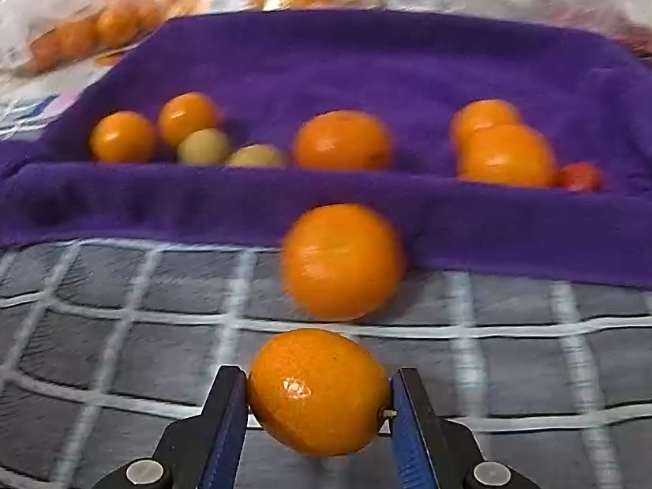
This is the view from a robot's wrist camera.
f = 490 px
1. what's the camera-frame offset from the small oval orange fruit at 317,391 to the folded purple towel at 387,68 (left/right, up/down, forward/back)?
0.047 m right; 0.157 m up; 0.208 m forward
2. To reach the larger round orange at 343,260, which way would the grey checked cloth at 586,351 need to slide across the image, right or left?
left
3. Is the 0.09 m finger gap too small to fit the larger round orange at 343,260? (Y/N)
N
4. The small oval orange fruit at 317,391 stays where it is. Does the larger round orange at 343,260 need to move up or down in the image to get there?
down
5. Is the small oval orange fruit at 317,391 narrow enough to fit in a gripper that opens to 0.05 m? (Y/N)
Y
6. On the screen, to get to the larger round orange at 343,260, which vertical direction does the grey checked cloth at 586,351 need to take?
up
